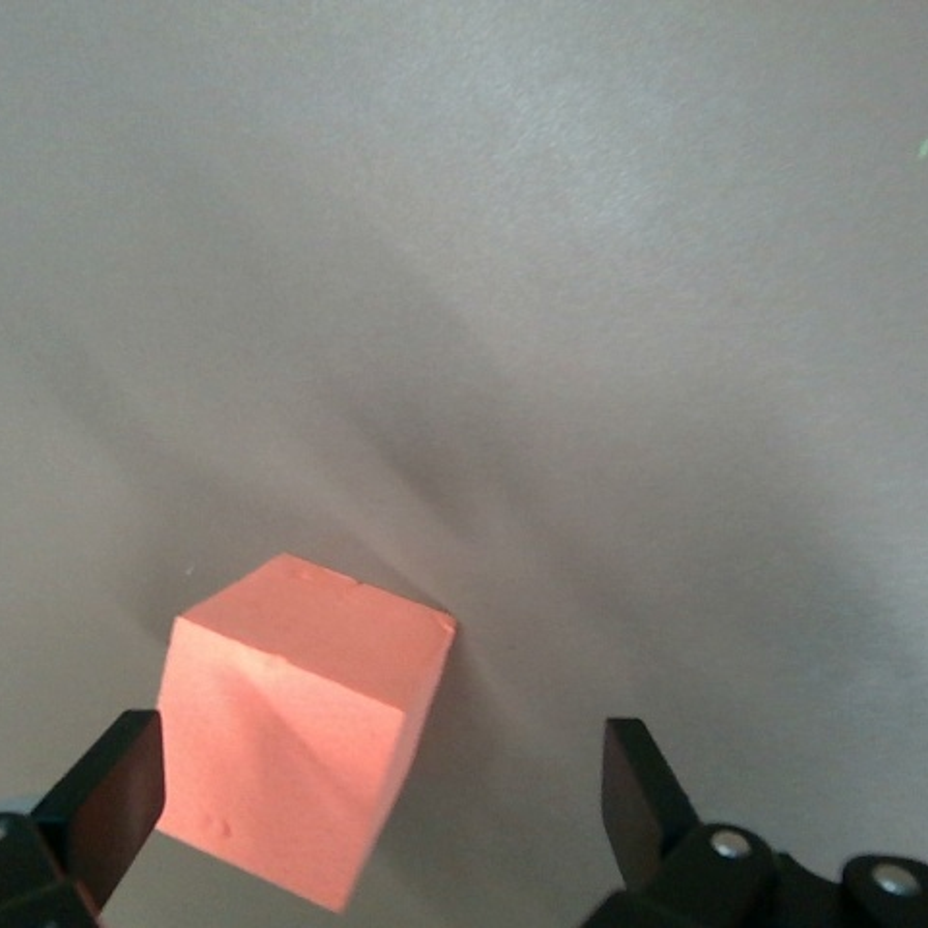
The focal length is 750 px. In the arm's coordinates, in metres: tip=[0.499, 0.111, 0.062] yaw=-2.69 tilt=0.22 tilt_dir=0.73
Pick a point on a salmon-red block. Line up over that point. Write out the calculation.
Salmon-red block: pixel (300, 743)
Spot straight below the gripper: (395, 735)
Offset right in the picture: about -0.023 m
Offset up in the picture: about -0.003 m
Picture right, in the arm's axes = (cos(yaw), sin(yaw)) = (cos(-2.69), sin(-2.69)) = (-0.900, -0.436)
Picture up, in the arm's axes = (-sin(yaw), cos(yaw)) = (0.436, -0.900)
Move = offset right * picture right + offset up * picture up = -0.023 * (-0.900, -0.436) + (-0.003) * (0.436, -0.900) = (0.019, 0.013) m
New position = tip + move = (0.499, 0.111) + (0.019, 0.013) = (0.518, 0.124) m
Length of the move = sqrt(0.019^2 + 0.013^2) = 0.023 m
Lined up before the move (within 0.02 m)? 0.023 >= 0.02, so no
